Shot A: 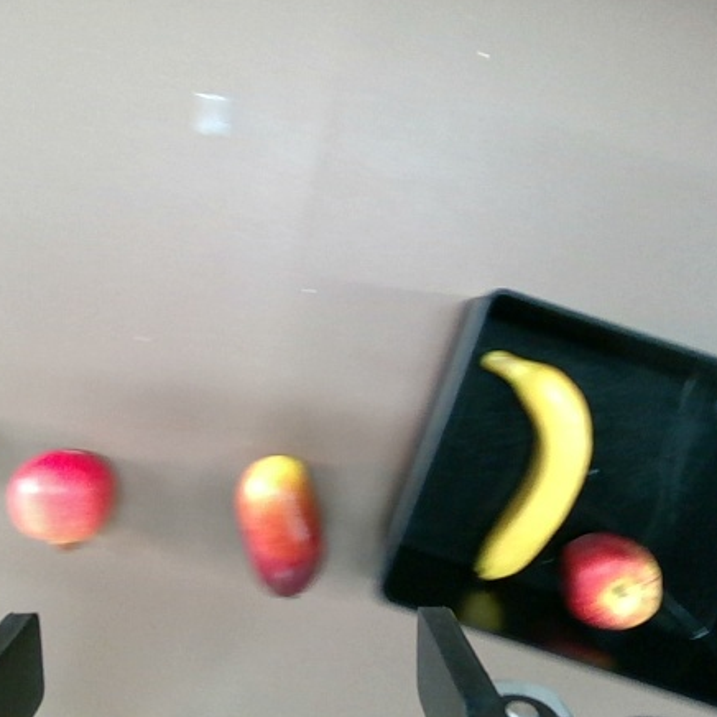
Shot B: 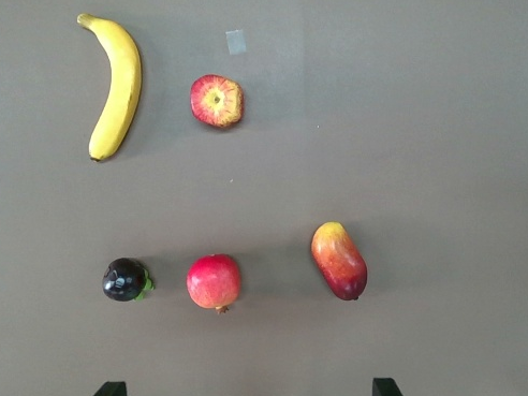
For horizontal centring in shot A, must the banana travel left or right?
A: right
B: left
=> B
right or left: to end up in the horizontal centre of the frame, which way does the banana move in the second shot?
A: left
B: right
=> B
